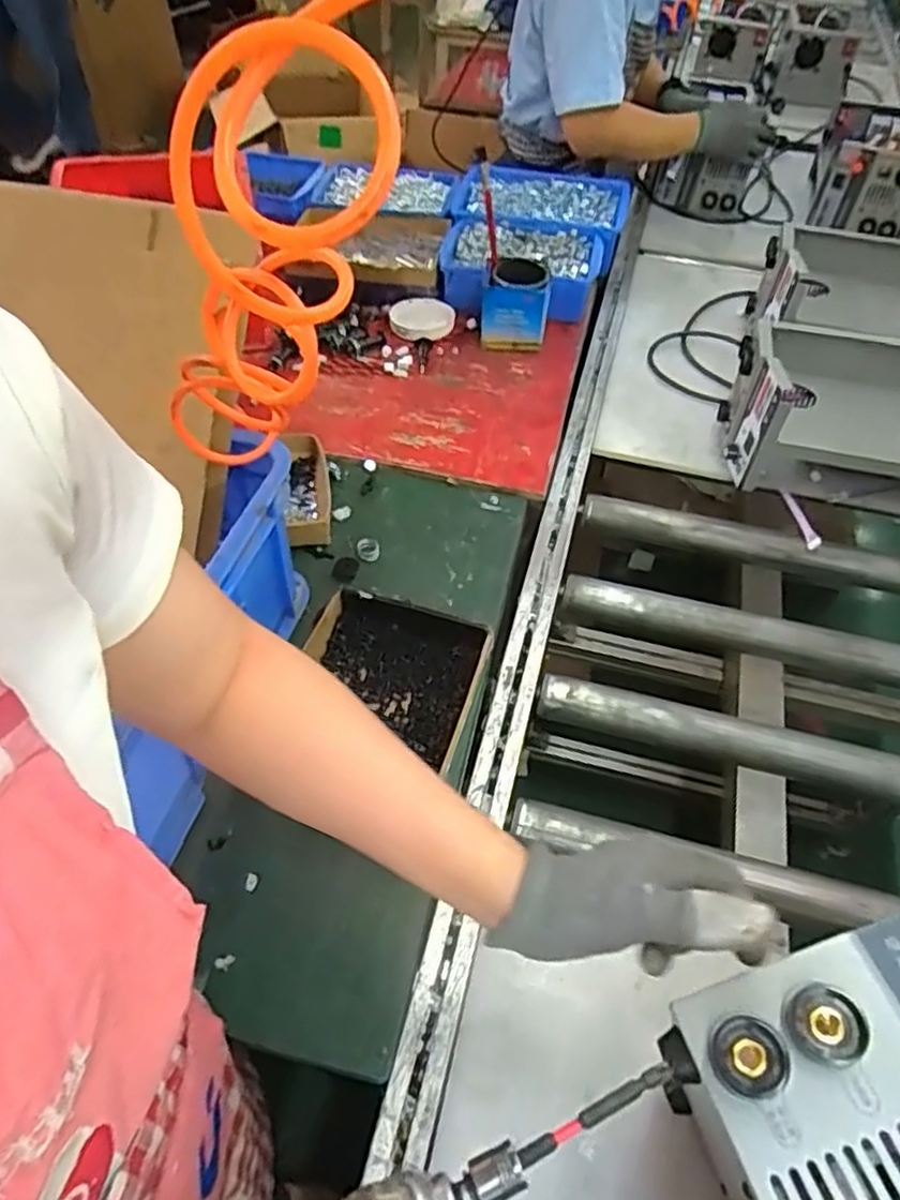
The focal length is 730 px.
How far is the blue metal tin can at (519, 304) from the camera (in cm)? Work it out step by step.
Edges: (514, 257), (514, 350)
Actual size ≈ 14.2 cm
Size in the image = 350 − 257 = 93 px
Depth = focal length × actual size ÷ size in the image = 730 × 14.2 ÷ 93 = 111.5 cm
